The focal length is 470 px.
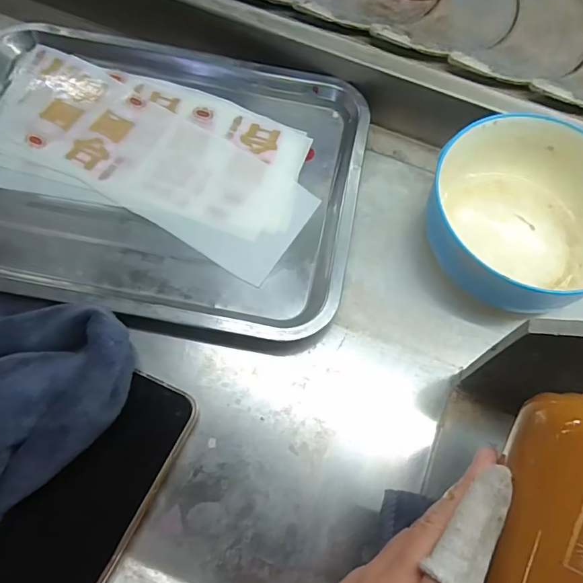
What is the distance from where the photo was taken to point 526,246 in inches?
15.46

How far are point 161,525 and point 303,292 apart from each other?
0.19 meters

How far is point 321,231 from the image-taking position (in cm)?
39.3

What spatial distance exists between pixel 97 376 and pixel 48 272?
128mm

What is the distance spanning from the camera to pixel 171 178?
415 millimetres

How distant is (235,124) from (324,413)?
0.899 feet

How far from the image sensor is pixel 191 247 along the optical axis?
0.39m

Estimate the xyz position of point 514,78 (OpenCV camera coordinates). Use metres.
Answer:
(0.203, -0.191, 0.427)

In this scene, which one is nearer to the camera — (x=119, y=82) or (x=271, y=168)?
(x=271, y=168)

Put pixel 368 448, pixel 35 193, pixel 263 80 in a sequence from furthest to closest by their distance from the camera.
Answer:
pixel 263 80 > pixel 35 193 > pixel 368 448

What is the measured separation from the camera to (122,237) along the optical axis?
1.286 ft

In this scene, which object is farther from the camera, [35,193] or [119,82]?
[119,82]

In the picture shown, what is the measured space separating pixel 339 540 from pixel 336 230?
0.768ft

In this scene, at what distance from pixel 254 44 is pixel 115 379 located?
1.088ft

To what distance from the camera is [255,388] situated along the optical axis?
0.34 meters

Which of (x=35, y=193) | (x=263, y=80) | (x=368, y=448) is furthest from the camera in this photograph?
(x=263, y=80)

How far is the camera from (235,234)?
1.284ft

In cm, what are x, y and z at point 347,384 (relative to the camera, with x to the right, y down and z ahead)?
(4.3, 7.2, 34.3)

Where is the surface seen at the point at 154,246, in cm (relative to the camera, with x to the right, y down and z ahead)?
(-10.9, -3.4, 38.9)

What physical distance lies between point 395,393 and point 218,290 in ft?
0.52

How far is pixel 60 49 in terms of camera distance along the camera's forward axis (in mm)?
475

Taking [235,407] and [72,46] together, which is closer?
[235,407]

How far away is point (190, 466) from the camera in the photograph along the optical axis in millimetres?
314
